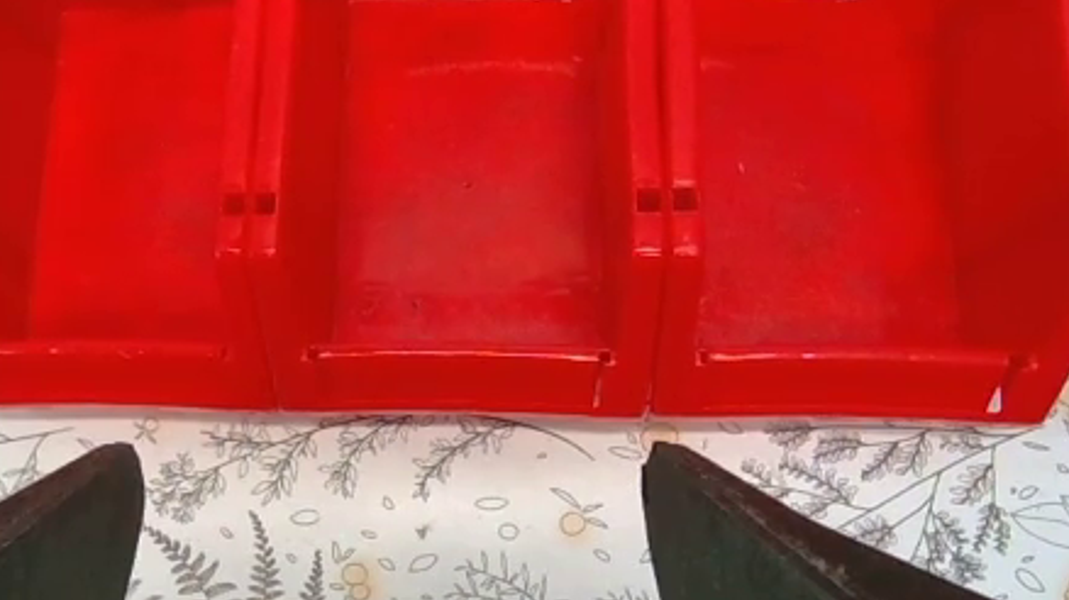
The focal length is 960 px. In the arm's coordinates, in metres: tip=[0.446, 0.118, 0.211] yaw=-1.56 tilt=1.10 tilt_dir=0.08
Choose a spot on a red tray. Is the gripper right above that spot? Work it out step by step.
Red tray: pixel (513, 125)
Where the gripper would land: (472, 522)
Error right in the picture ≈ 0.018 m
Error up in the picture ≈ 0.148 m
Picture right, in the arm's axes = (cos(yaw), sin(yaw)) = (cos(-1.56), sin(-1.56)) = (0.011, -1.000)
Picture up, in the arm's axes = (-sin(yaw), cos(yaw)) = (1.000, 0.011)
Move = error right × picture right + error up × picture up = 0.018 × (0.011, -1.000) + 0.148 × (1.000, 0.011) = (0.148, -0.016) m
New position = tip + move = (0.446, 0.118) + (0.148, -0.016) = (0.594, 0.102) m
Distance to move = √(0.148² + (-0.016)²) = 0.149 m
Lined up (within 0.02 m)? 0.149 ≥ 0.02, so no
